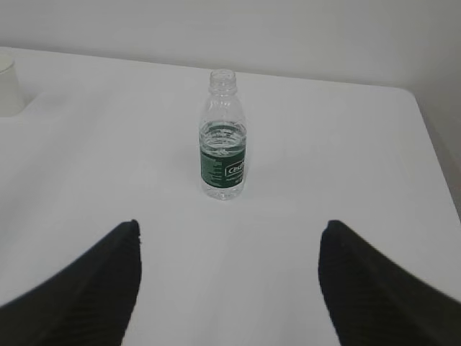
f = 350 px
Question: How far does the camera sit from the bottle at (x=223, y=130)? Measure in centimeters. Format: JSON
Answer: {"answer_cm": 42.0}

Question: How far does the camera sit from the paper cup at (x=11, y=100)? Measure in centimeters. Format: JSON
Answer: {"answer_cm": 59.9}

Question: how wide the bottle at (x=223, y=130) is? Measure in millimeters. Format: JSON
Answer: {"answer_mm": 57}

